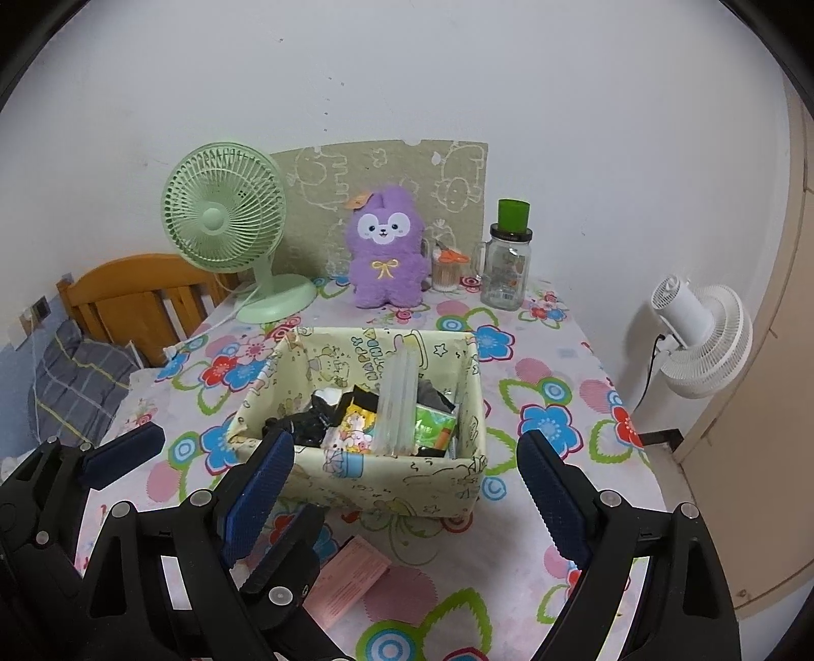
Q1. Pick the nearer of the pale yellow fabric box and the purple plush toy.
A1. the pale yellow fabric box

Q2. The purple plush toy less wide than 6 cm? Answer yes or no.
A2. no

